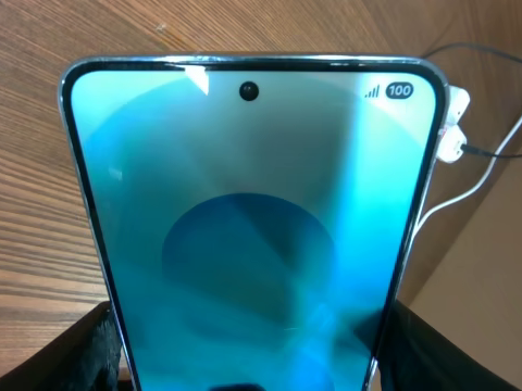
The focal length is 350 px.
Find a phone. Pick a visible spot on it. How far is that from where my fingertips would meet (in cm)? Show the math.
Where the fingertips would meet: at (246, 320), depth: about 9.5 cm
Phone: at (252, 156), depth: about 7.0 cm
Forward = object depth - fingertip depth = 7.0 - 9.5 = -2.5 cm
Right of the fingertips: about 0.2 cm
Down from the fingertips: about -4.2 cm
Straight-line distance = sqrt(forward^2 + right^2 + down^2) = sqrt((-2.5)^2 + 0.2^2 + (-4.2)^2) = 4.9 cm
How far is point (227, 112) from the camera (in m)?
0.07
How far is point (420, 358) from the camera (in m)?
0.07
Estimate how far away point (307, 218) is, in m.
0.08
